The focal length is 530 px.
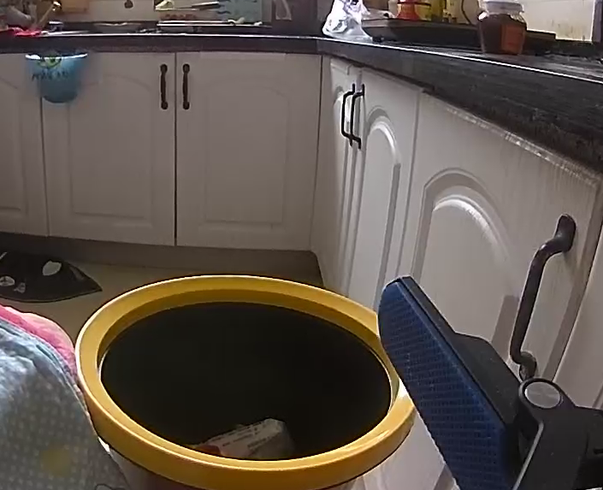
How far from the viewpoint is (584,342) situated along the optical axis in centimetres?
30.6

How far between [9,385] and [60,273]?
1.367 meters

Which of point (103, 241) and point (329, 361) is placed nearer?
point (329, 361)

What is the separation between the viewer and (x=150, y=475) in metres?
0.321

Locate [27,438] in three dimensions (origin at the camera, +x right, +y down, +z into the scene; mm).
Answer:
(-148, 120, 262)

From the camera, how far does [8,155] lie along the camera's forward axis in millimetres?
1422

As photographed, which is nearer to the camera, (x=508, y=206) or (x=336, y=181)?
(x=508, y=206)

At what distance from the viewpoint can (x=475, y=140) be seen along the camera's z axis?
485 mm

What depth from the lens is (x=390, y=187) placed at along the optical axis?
0.812m

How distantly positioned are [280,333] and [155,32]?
3.964ft

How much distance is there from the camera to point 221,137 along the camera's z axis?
4.825 feet

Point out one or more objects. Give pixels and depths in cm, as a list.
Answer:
- round yellow-rimmed bin (245, 474): 28.6 cm

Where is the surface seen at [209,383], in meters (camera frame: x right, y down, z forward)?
(-0.089, 0.147, 0.533)

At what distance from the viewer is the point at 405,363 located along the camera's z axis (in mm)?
109

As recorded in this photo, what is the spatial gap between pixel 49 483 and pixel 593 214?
365mm

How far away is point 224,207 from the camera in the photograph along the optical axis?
1.561 m

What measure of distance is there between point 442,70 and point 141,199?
122.0 cm

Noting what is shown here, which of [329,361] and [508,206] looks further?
[329,361]
